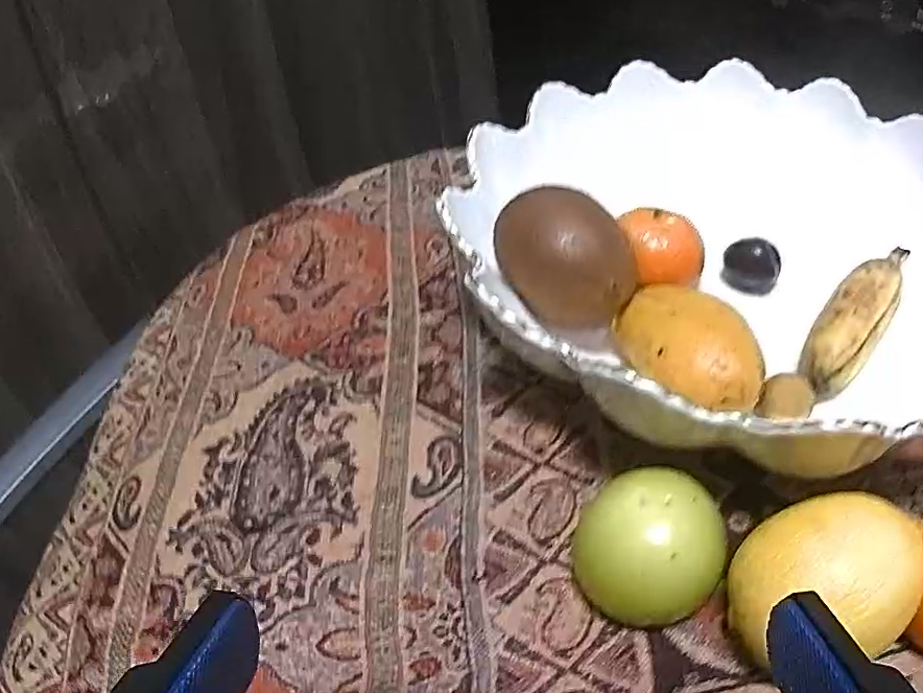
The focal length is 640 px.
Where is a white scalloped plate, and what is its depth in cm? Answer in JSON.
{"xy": [737, 152], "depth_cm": 33.6}
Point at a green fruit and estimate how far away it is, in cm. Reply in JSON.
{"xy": [651, 544], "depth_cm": 17.7}
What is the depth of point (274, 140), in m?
0.454
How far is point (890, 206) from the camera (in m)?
0.298
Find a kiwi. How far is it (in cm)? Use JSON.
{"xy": [563, 255], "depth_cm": 23.7}
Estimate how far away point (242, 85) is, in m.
0.404
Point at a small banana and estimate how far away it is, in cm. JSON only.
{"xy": [853, 322], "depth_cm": 23.6}
